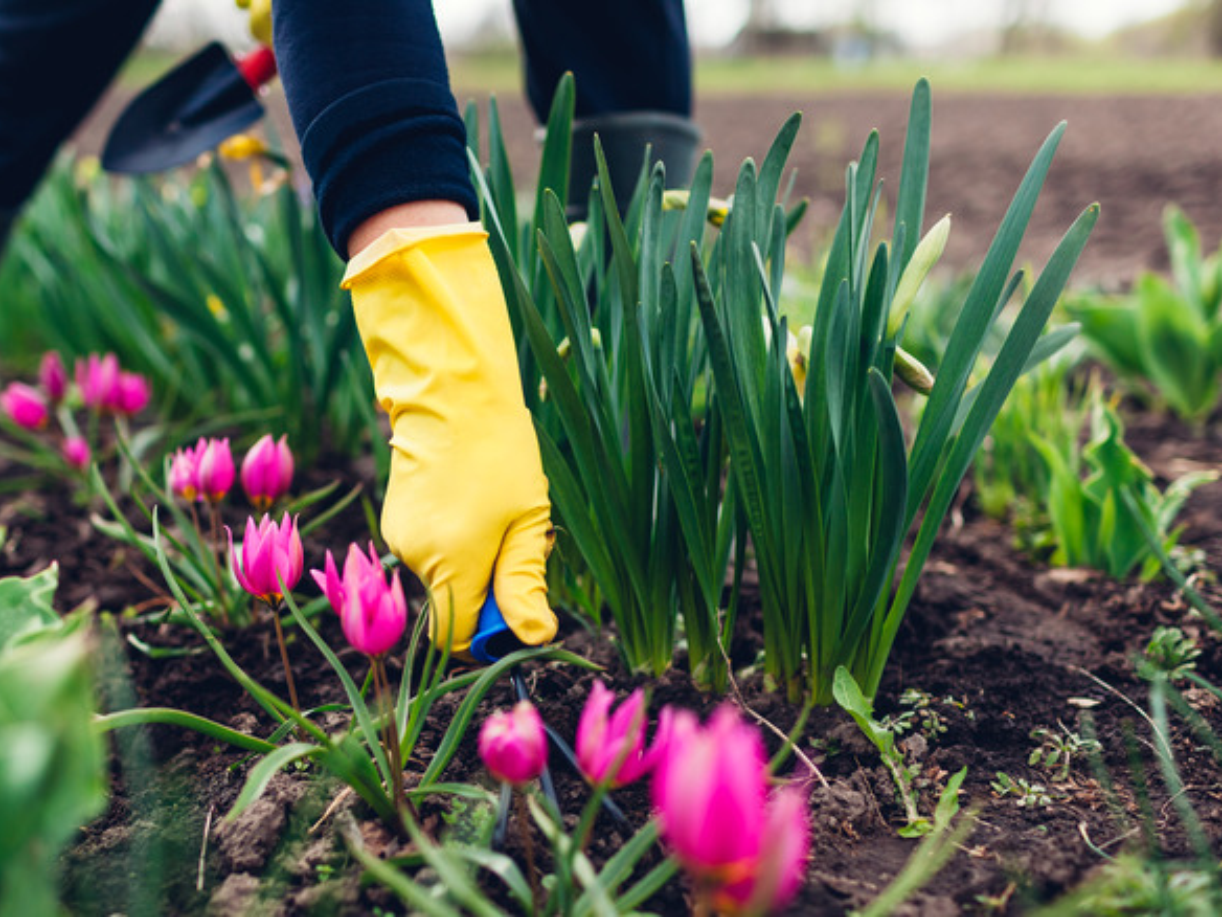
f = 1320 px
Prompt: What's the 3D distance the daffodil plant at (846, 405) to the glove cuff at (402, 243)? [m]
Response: 0.257 meters

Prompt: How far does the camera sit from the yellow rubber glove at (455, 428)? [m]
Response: 0.753 meters

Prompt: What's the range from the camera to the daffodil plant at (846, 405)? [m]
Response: 0.694 meters

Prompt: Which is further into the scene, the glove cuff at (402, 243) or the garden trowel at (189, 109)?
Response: The garden trowel

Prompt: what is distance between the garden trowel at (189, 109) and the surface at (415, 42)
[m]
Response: 0.382 meters

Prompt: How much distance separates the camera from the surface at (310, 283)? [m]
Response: 1.087 meters

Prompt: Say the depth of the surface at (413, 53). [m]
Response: 0.749 meters

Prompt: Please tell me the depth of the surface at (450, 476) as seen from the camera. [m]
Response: 0.742 meters

